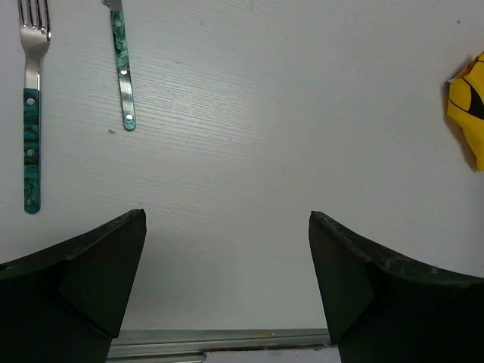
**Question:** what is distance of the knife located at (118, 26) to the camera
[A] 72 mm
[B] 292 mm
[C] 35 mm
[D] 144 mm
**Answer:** [B]

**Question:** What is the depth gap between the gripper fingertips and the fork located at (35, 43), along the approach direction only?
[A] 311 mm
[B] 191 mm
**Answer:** [B]

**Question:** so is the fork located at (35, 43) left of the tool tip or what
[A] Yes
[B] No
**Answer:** [A]

